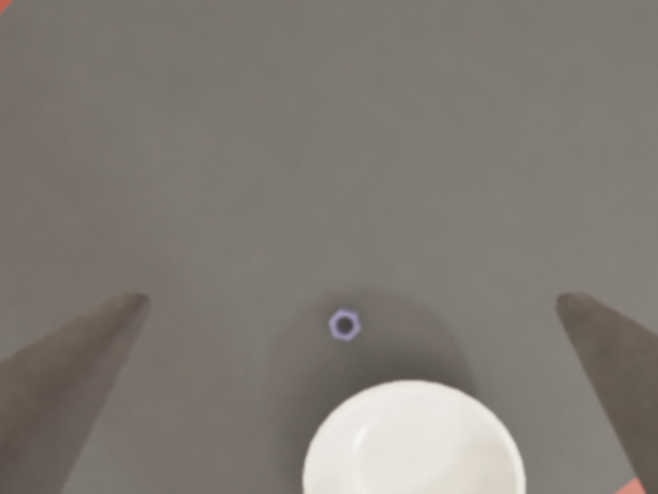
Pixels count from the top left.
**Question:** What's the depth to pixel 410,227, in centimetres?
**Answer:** Around 31.7 cm.

